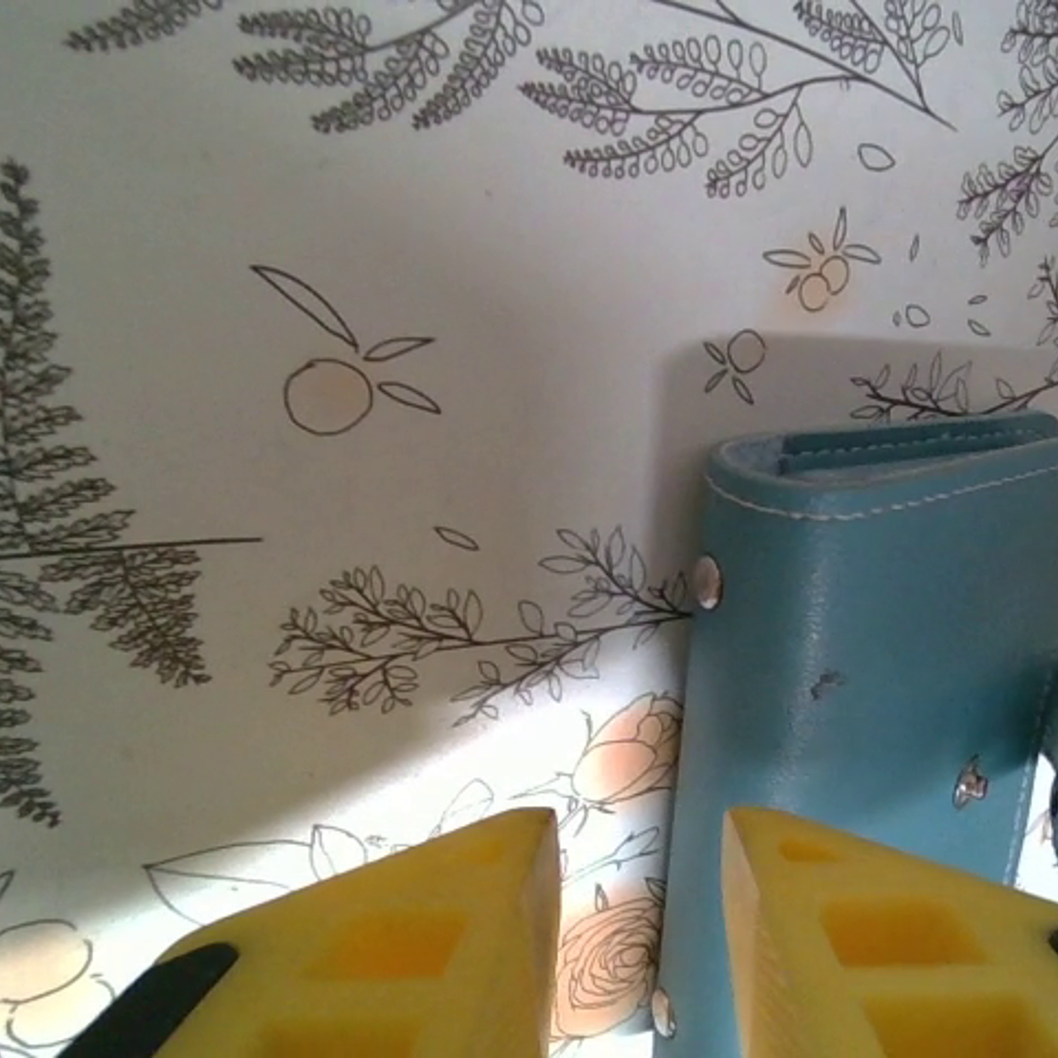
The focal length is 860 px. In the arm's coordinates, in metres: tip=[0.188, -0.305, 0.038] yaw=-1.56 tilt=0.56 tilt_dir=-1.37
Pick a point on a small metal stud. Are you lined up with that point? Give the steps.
Small metal stud: at (704, 574)
Spot straight below the gripper: (542, 737)
Gap right in the image ≈ 0.017 m
Gap up in the image ≈ 0.023 m
Image right, in the arm's axes = (cos(yaw), sin(yaw)) = (cos(-1.56), sin(-1.56)) = (0.011, -1.000)
Image up, in the arm's axes = (-sin(yaw), cos(yaw)) = (1.000, 0.011)
Move = gap right × image right + gap up × image up = 0.017 × (0.011, -1.000) + 0.023 × (1.000, 0.011) = (0.023, -0.017) m
New position = tip + move = (0.188, -0.305) + (0.023, -0.017) = (0.211, -0.322) m
Distance to move = √(0.023² + (-0.017)²) = 0.029 m
Lined up (within 0.02 m)? 0.029 ≥ 0.02, so no
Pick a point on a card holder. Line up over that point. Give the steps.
Card holder: at (887, 677)
Spot straight below the gripper: (542, 737)
Gap right in the image ≈ 0.037 m
Gap up in the image ≈ 0.009 m
Image right, in the arm's axes = (cos(yaw), sin(yaw)) = (cos(-1.56), sin(-1.56)) = (0.011, -1.000)
Image up, in the arm's axes = (-sin(yaw), cos(yaw)) = (1.000, 0.011)
Move = gap right × image right + gap up × image up = 0.037 × (0.011, -1.000) + 0.009 × (1.000, 0.011) = (0.009, -0.037) m
New position = tip + move = (0.188, -0.305) + (0.009, -0.037) = (0.197, -0.342) m
Distance to move = √(0.009² + (-0.037)²) = 0.038 m
Lined up to begin with (within 0.02 m)? 0.038 ≥ 0.02, so no
